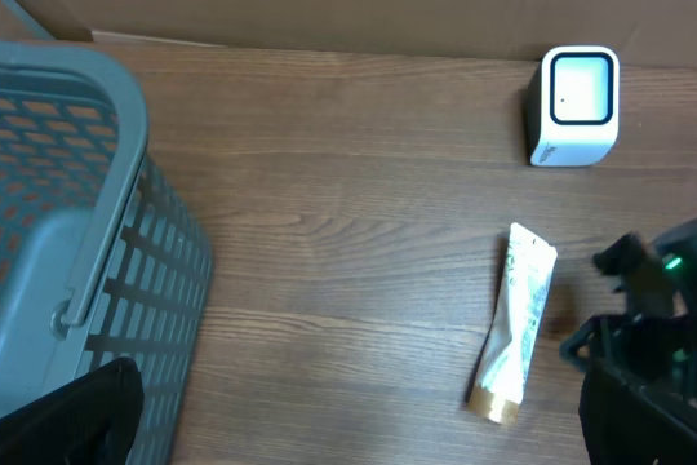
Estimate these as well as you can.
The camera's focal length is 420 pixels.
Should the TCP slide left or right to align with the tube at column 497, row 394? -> Right.
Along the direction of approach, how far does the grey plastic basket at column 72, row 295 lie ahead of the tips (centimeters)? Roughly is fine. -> That'd be 12 cm.
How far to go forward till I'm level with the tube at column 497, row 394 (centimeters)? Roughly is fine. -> Approximately 25 cm.
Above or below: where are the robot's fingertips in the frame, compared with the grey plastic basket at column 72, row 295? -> The robot's fingertips appear below the grey plastic basket at column 72, row 295 in the frame.
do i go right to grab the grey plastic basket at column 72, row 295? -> nope
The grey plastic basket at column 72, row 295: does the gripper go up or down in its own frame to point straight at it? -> It's down in the gripper's frame.
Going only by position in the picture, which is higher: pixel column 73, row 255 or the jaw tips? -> Pixel column 73, row 255 is higher in the picture.
